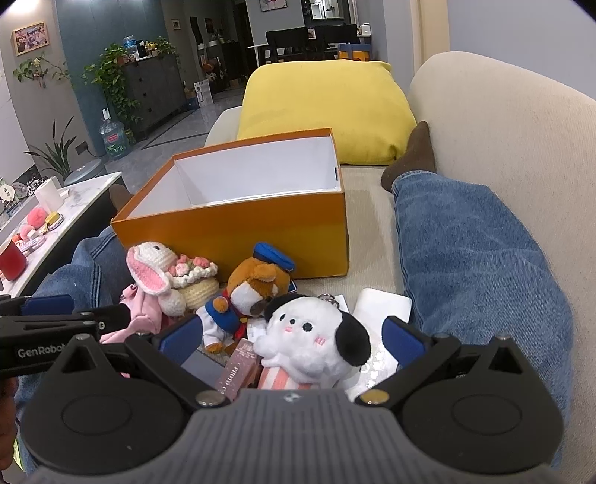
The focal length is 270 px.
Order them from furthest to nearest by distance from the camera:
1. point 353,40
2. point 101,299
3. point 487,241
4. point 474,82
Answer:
1. point 353,40
2. point 474,82
3. point 101,299
4. point 487,241

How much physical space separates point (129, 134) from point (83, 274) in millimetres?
3012

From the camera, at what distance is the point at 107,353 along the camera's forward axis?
0.07 metres

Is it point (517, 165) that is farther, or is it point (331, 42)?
point (331, 42)

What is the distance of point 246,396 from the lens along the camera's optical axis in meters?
0.06

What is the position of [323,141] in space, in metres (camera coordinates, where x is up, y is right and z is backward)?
(0.183, 0.048, -0.438)

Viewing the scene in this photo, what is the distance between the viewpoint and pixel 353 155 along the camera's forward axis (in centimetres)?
55.0

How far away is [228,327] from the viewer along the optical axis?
27.8cm

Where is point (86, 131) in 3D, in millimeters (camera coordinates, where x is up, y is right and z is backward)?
(1235, -2146, -2086)

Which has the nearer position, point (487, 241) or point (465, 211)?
point (487, 241)

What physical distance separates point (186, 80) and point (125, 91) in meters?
1.48

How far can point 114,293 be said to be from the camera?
35.4 cm

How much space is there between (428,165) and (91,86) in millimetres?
3167

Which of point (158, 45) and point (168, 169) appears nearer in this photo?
point (168, 169)

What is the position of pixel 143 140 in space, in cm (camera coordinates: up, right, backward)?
(129.2, -175.2, -272.4)

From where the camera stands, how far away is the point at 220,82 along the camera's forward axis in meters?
4.24

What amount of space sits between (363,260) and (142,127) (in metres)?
3.26

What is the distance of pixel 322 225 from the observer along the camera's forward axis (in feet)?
0.97

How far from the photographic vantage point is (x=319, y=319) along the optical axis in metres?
0.22

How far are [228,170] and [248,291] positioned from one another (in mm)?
296

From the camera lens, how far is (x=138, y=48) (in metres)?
2.39

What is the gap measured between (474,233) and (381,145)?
0.36m

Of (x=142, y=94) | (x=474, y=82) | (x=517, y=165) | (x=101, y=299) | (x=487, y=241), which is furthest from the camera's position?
(x=142, y=94)
